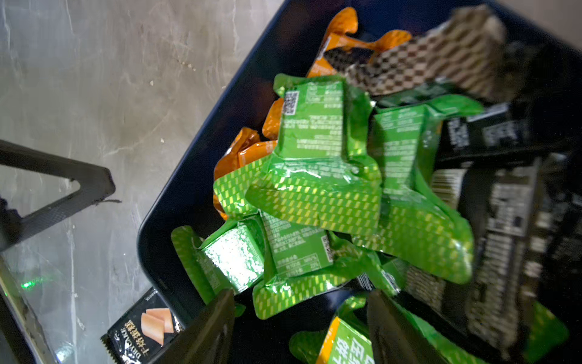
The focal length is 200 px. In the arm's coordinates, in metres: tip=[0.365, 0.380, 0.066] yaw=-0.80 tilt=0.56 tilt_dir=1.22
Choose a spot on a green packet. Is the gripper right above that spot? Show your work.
Green packet: pixel (425, 233)
Spot straight below the gripper: (307, 281)
Gap right in the image ~ 0.054 m
Gap up in the image ~ 0.031 m
Image right, in the arm's axes = (cos(yaw), sin(yaw)) = (cos(-0.80), sin(-0.80)) = (0.697, -0.717)
Image up, in the arm's axes = (-sin(yaw), cos(yaw)) = (0.717, 0.697)
Move = gap right * image right + gap up * image up = 0.054 * (0.697, -0.717) + 0.031 * (0.717, 0.697) = (0.060, -0.017) m
Target = tip + move = (0.365, 0.380) + (0.060, -0.017) = (0.425, 0.363) m
Length of the move = sqrt(0.060**2 + (-0.017)**2) = 0.062 m
Lined up (within 0.02 m)? 0.062 >= 0.02, so no
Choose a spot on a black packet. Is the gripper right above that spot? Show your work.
Black packet: pixel (132, 348)
Spot straight below the gripper: (307, 281)
Gap right in the image ~ -0.157 m
Gap up in the image ~ -0.079 m
Image right, in the arm's axes = (cos(yaw), sin(yaw)) = (cos(-0.80), sin(-0.80)) = (0.697, -0.717)
Image up, in the arm's axes = (-sin(yaw), cos(yaw)) = (0.717, 0.697)
Move = gap right * image right + gap up * image up = -0.157 * (0.697, -0.717) + (-0.079) * (0.717, 0.697) = (-0.166, 0.058) m
Target = tip + move = (0.365, 0.380) + (-0.166, 0.058) = (0.199, 0.438) m
Length of the move = sqrt((-0.166)**2 + 0.058**2) = 0.176 m
Lined up (within 0.02 m)? 0.176 >= 0.02, so no
